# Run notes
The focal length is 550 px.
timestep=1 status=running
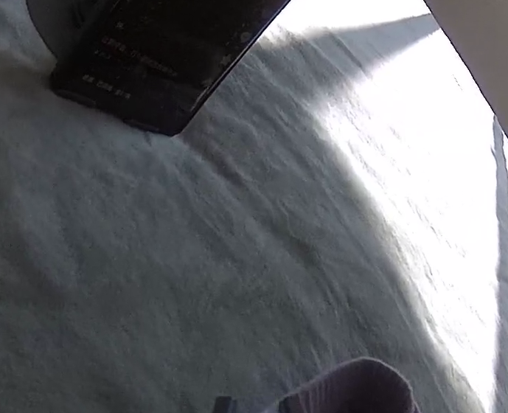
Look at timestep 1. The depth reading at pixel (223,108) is 30.1 centimeters.
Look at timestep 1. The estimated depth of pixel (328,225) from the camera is 32.3 centimeters.
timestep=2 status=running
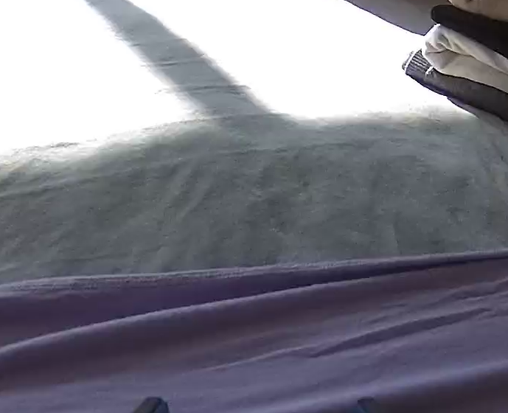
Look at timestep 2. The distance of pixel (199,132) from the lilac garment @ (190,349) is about 18.7 centimeters.
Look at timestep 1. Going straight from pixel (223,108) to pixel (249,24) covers 6.7 centimeters.
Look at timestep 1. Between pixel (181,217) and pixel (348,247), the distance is 13.7 centimeters.
